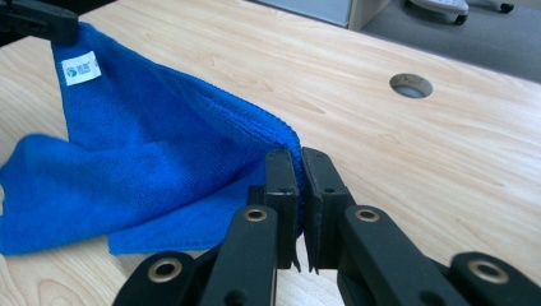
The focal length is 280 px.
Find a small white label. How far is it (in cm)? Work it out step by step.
Pixel: (79, 66)
Edge pixels: (64, 74), (97, 63)
Apparent size = √((97 − 64)² + (74 − 63)²) = 35 px
Physical size ≈ 2.9 cm
Distance from the camera = focal length × physical size / apparent size = 280 × 2.9 / 35 = 23.2 cm
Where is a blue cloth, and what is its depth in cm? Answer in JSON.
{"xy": [149, 175], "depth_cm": 22.7}
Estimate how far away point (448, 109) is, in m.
0.308
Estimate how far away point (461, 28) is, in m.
1.533
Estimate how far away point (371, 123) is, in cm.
29.8
